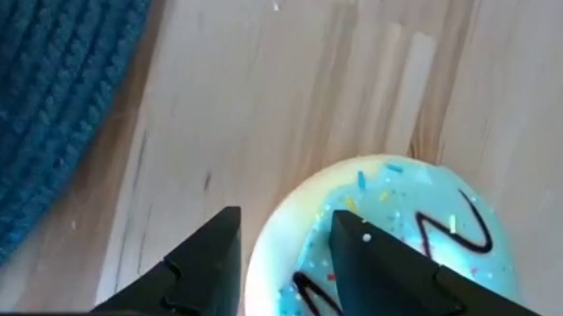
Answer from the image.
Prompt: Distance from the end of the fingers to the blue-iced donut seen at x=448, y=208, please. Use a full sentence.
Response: The distance from the fingertips to the blue-iced donut seen at x=448, y=208 is 4.3 centimetres.

